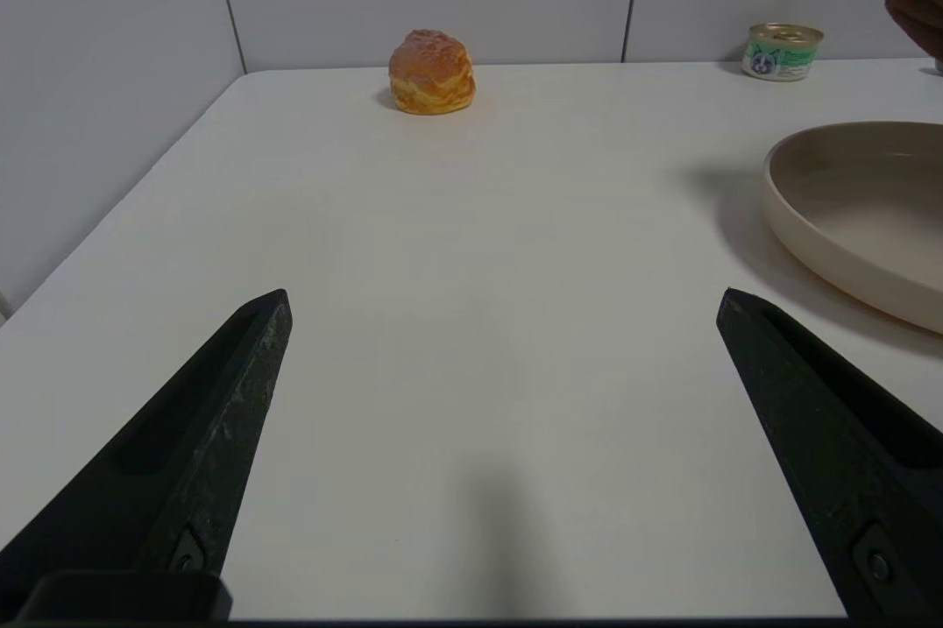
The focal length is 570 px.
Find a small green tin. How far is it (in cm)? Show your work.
Position in the image: (783, 51)
Edges: (745, 46), (814, 58)
Size in pixels = sqrt((814 - 745)**2 + (58 - 46)**2) = 70 px
True size ~ 6.6 cm
Depth = focal length * true size / size in pixels = 570 * 6.6 / 70 = 53.7 cm
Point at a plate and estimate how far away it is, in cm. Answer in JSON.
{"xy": [889, 229], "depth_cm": 35.1}
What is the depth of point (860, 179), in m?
0.386
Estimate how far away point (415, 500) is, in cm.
22.8
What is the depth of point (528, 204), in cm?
39.4
